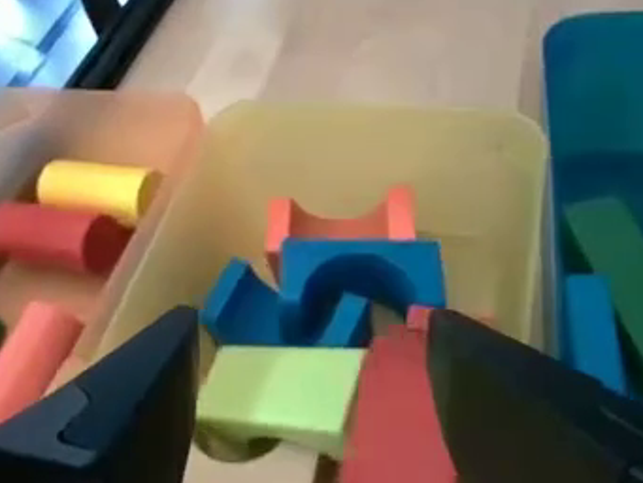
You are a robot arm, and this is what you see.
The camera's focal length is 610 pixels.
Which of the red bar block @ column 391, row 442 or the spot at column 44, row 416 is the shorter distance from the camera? the spot at column 44, row 416
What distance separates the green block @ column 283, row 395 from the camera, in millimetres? 199 mm
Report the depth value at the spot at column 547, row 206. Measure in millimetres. 202 mm
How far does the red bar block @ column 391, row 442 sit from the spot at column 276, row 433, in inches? 1.5 in
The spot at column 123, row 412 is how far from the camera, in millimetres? 66 mm
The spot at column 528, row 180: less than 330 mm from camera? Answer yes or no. yes
